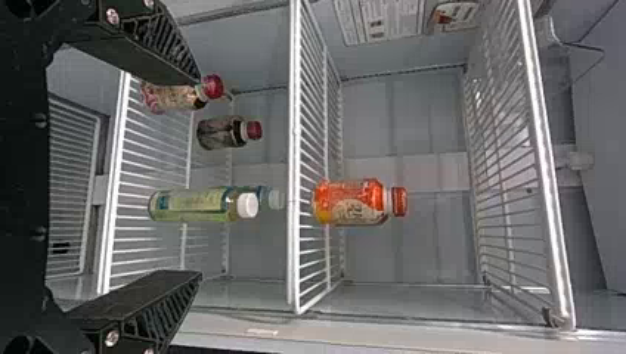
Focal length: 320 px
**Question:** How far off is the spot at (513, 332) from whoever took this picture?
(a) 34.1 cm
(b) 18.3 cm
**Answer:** a

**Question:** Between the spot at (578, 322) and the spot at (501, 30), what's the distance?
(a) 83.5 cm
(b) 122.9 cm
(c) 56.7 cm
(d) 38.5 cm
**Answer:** d

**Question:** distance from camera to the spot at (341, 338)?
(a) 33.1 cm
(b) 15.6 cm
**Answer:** a

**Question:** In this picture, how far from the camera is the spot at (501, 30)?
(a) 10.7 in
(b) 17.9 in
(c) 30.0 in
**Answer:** b

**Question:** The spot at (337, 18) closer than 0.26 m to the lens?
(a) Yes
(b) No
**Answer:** b

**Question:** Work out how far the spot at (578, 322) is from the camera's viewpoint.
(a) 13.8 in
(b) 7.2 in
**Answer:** a

